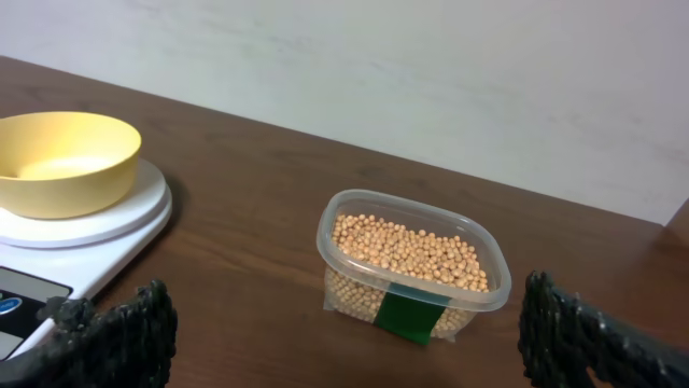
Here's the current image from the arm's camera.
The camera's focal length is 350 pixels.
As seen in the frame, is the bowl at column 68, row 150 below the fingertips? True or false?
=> False.
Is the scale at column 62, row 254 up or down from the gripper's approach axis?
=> The gripper should go down.
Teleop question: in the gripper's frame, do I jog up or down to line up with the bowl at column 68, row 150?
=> Move down.
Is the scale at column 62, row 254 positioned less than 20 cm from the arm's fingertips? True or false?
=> false
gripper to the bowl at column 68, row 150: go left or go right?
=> For the bowl at column 68, row 150, it's left.
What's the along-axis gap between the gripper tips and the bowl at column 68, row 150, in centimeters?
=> Close to 23.9 cm.
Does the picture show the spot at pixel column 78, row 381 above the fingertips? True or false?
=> False.
